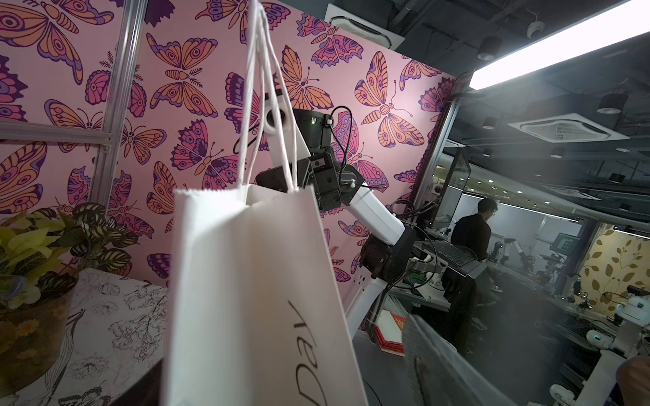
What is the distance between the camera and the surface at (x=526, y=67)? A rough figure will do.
about 519mm
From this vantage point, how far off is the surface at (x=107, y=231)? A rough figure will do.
about 467mm
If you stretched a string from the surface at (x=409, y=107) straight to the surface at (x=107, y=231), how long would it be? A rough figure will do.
about 867mm
